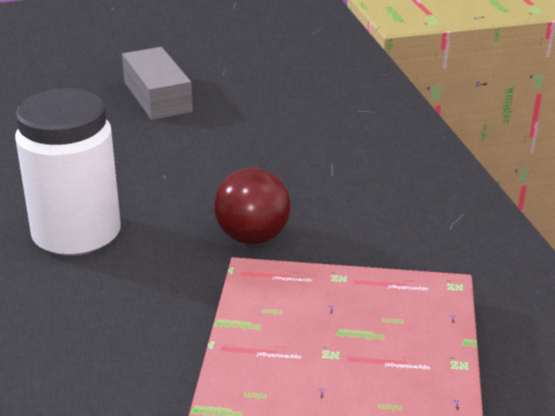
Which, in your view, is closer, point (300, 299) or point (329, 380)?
point (329, 380)

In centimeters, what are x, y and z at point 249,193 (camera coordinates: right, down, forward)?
(-2.0, -1.0, 70.0)

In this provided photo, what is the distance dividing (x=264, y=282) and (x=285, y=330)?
0.051 metres

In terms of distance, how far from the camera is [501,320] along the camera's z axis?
661mm

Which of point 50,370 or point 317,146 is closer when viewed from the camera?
point 50,370

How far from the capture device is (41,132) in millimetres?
663

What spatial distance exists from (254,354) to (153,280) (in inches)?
5.10

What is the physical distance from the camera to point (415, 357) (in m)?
0.596

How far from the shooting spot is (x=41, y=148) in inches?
26.40

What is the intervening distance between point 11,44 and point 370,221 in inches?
19.33

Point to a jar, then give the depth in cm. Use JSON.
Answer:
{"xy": [68, 171], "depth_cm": 67.6}

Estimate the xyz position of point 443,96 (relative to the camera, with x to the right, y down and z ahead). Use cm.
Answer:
(29.2, -19.6, 172.0)

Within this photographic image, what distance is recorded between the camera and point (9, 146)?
859mm

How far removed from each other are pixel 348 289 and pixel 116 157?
0.934 feet

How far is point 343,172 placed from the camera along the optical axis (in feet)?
2.705

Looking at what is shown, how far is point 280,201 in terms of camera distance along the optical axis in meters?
0.708

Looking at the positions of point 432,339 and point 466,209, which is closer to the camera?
point 432,339

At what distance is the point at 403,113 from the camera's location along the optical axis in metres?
0.914
